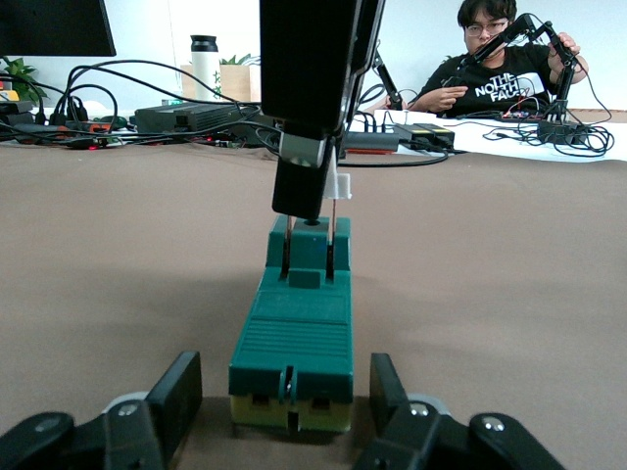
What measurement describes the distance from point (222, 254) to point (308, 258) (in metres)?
0.11

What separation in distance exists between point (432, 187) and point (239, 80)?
853 mm

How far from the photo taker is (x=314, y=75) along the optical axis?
0.427 feet

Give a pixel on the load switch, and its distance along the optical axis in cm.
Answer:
(292, 338), 14.4 cm

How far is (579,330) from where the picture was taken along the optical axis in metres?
0.20

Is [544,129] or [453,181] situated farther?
[544,129]

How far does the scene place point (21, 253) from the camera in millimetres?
272

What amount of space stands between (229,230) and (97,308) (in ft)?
0.41

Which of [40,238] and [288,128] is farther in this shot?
[40,238]

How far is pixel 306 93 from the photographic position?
0.440 feet

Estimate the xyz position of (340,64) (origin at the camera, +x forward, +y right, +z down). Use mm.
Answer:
(127, 8, -59)

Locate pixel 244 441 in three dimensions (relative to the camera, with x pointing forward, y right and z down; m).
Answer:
(0.135, -0.026, 0.072)

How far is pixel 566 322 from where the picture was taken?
20.2cm

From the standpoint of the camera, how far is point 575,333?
0.635 ft

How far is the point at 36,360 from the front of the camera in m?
0.17

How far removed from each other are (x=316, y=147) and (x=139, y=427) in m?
0.11

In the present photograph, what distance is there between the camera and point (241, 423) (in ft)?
0.46

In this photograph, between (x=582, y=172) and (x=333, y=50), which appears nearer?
(x=333, y=50)
